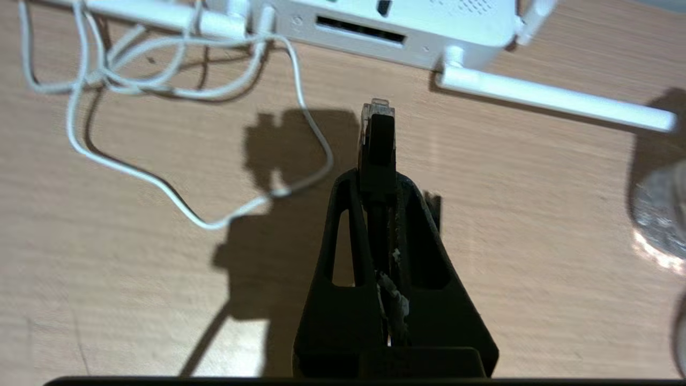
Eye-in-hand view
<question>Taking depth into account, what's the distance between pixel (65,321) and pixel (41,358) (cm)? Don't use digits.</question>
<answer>two centimetres</answer>
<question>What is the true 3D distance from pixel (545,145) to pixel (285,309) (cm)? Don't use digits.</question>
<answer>twenty centimetres</answer>
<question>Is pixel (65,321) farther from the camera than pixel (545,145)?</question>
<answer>no</answer>
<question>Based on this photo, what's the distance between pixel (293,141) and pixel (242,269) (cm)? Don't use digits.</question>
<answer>eight centimetres</answer>
